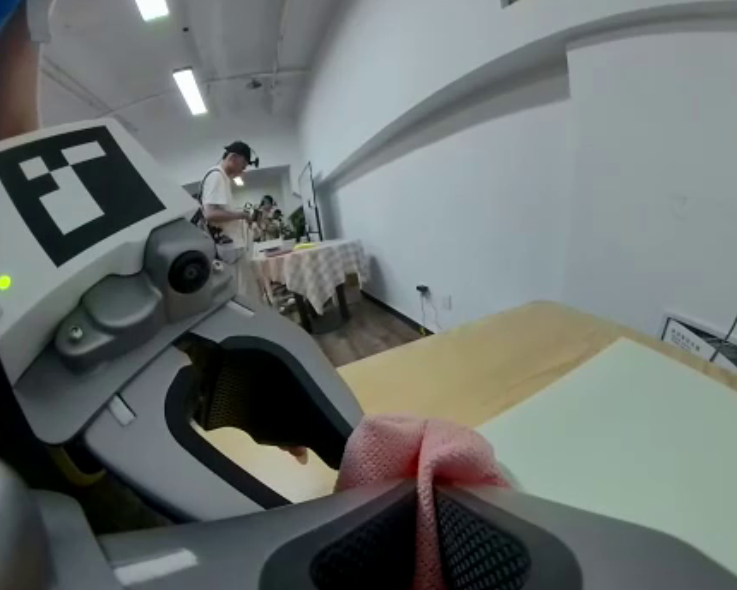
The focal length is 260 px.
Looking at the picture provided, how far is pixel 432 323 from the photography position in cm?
184.3

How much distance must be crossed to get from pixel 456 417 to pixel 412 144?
177.3cm

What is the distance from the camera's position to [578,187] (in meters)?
0.61

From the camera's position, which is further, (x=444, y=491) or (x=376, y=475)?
(x=376, y=475)

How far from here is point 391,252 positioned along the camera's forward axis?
2240mm

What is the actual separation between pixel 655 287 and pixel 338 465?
819 millimetres

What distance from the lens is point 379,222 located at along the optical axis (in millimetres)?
2317

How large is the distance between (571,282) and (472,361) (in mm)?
666

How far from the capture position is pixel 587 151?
0.56 metres

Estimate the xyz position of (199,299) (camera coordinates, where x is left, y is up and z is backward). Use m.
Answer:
(0.074, 0.001, -0.109)

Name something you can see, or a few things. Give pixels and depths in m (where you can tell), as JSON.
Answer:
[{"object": "board", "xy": [667, 450]}, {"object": "person", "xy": [223, 184]}, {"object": "cloth", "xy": [412, 453], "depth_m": 0.099}]

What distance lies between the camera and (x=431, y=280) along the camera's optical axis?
5.689 ft

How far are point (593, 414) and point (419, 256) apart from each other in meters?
1.76

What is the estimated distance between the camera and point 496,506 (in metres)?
0.06

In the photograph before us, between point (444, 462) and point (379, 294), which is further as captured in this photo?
point (379, 294)

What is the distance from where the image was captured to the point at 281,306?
11.116ft

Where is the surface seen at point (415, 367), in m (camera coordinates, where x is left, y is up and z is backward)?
(-0.056, -0.089, -0.305)

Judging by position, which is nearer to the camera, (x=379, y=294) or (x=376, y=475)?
(x=376, y=475)
